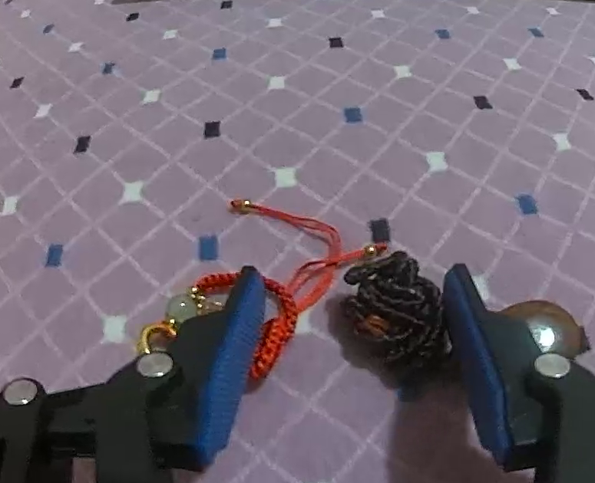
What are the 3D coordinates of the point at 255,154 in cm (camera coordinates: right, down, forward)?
(-1.5, -3.0, 16.2)

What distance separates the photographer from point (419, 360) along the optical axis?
0.116 m

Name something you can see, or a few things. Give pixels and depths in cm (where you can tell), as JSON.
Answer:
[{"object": "purple diamond-patterned bedspread", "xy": [350, 108], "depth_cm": 17.3}, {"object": "red woven cord bracelet", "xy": [272, 324]}]

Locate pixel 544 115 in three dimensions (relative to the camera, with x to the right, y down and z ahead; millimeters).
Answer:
(99, -48, 166)

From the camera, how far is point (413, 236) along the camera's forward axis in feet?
0.468

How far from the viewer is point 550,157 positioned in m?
0.155

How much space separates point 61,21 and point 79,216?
15.1cm

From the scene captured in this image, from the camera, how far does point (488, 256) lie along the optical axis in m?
0.137

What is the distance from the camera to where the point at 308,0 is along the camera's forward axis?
0.724 ft

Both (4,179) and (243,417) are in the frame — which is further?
(4,179)

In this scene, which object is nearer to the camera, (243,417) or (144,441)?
(144,441)

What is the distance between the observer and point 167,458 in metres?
0.071

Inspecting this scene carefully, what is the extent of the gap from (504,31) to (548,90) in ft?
0.155

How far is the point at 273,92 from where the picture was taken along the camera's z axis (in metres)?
0.180

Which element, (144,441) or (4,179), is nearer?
(144,441)

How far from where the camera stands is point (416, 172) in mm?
155

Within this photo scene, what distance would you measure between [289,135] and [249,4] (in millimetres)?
101

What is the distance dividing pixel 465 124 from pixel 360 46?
0.063 meters
